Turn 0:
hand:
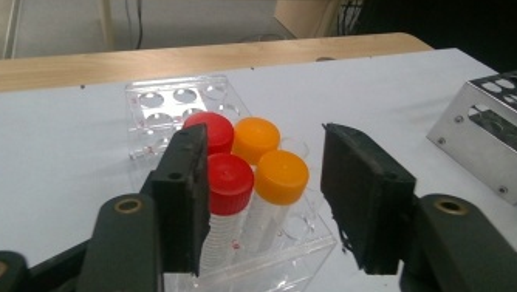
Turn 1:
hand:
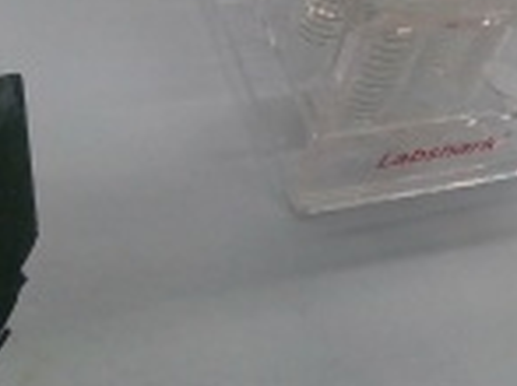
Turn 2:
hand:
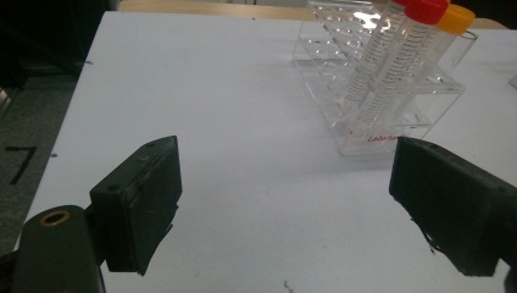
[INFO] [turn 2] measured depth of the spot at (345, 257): 17.4 cm.
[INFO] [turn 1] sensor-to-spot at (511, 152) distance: 21.8 cm.
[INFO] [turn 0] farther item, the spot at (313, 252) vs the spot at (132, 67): The spot at (132, 67).
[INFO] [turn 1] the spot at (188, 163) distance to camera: 21.5 cm.
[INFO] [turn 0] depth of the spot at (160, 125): 21.1 cm.
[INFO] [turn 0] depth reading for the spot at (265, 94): 38.7 cm.
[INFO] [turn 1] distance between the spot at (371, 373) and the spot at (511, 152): 7.7 cm.
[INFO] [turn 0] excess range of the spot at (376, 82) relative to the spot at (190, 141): 36.4 cm.
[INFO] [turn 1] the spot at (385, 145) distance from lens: 19.6 cm.
